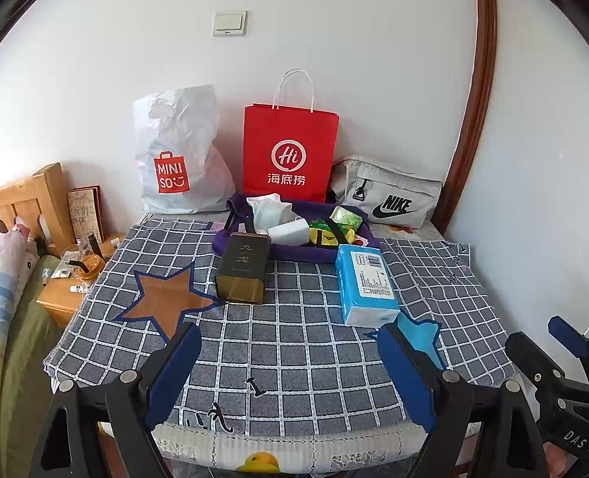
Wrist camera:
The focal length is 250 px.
- Quick one: point x=103, y=170 or point x=341, y=408, which is farther out from the camera?
- Point x=103, y=170.
- Quick one: point x=336, y=164 or point x=226, y=231, which is farther out from the camera?
- Point x=336, y=164.
- Quick one: point x=346, y=253 or point x=309, y=127, which is farther out from the camera?
- Point x=309, y=127.
